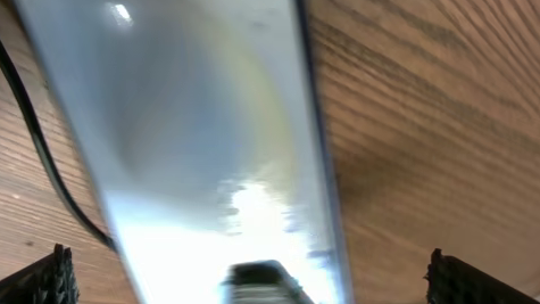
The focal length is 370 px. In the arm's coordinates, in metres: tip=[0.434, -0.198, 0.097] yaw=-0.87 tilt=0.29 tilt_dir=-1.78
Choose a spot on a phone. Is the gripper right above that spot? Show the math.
Phone: at (158, 13)
Where the gripper would land: (214, 77)
Error right in the picture ≈ -0.020 m
Error up in the picture ≈ 0.034 m
Picture right, in the arm's axes = (cos(yaw), sin(yaw)) = (cos(-0.87), sin(-0.87)) = (0.645, -0.764)
Picture up, in the arm's axes = (-sin(yaw), cos(yaw)) = (0.764, 0.645)
Move = error right × picture right + error up × picture up = -0.020 × (0.645, -0.764) + 0.034 × (0.764, 0.645) = (0.013, 0.037) m
New position = tip + move = (0.434, -0.198) + (0.013, 0.037) = (0.447, -0.161) m
Length of the move = √(0.013² + 0.037²) = 0.039 m
Lined up (within 0.02 m)? 0.039 ≥ 0.02, so no
